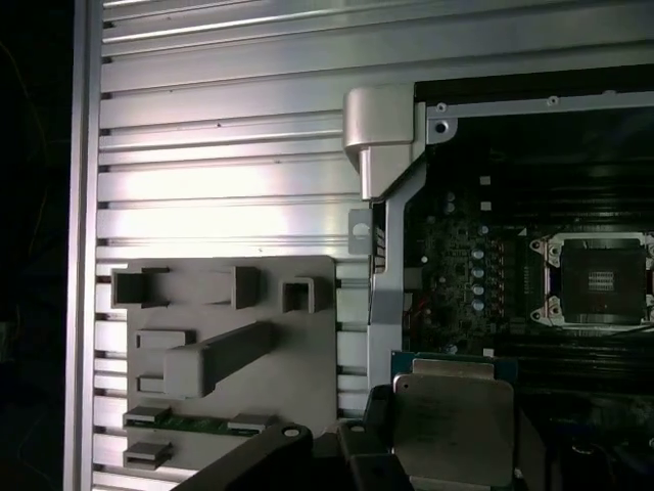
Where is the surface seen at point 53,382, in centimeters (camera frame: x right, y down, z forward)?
(-91.8, 43.5, 135.4)

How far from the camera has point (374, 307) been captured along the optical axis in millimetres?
204

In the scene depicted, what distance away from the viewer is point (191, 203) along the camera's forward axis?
1.338ft

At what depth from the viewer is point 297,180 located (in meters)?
0.38

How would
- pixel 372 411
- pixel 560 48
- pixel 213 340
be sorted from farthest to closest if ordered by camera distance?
1. pixel 560 48
2. pixel 213 340
3. pixel 372 411

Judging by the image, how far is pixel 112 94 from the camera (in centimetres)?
43.6

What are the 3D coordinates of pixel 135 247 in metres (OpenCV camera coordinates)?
(-0.198, -0.007, 0.421)

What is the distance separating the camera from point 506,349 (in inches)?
12.72

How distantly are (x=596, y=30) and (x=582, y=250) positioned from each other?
18.2cm

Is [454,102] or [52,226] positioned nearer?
[454,102]

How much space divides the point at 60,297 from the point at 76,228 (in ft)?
3.67

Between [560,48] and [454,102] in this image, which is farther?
[560,48]

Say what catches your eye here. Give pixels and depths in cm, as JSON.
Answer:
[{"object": "cpu", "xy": [452, 431], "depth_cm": 12.1}]

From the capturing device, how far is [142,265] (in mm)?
413

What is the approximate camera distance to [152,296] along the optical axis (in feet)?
1.34

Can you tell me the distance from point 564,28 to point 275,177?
0.912 ft

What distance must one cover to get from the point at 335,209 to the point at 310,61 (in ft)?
0.47

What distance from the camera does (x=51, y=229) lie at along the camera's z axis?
1.37 meters
